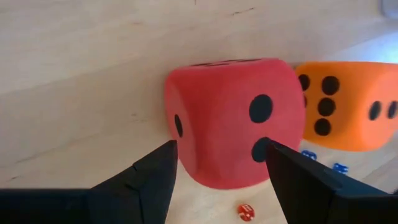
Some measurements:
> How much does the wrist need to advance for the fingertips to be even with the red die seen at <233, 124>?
Approx. 1.9 cm.
